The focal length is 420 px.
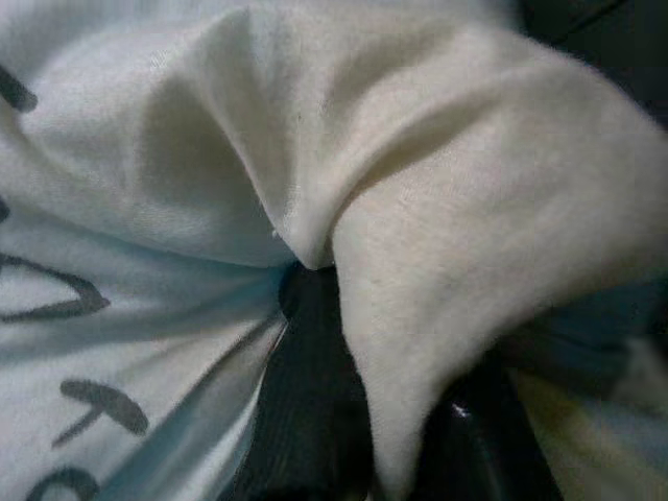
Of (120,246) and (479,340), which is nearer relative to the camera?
(479,340)

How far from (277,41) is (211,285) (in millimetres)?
47

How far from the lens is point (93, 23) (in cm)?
7.4

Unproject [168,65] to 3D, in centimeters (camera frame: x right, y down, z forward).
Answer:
(-2.4, -2.6, 6.1)

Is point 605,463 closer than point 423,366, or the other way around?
point 423,366

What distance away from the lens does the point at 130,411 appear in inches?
3.10

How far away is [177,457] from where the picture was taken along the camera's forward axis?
0.263ft

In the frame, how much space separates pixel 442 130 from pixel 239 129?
0.029 m

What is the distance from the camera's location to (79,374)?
0.265 feet

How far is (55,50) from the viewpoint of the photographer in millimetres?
74

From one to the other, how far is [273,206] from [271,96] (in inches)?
0.63

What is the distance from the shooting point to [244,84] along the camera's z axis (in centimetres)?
6.1

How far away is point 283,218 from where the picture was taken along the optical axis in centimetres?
6.7

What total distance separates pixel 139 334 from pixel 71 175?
32 mm

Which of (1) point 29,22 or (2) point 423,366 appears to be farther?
(1) point 29,22

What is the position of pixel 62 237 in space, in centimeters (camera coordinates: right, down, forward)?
(-4.9, -0.1, 7.6)

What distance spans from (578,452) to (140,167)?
0.095 meters

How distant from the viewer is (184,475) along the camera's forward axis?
79mm

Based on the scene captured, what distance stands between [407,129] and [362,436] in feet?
0.132

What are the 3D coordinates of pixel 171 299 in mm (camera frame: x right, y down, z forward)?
(-31, 10, 82)

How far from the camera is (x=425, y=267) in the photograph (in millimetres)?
53
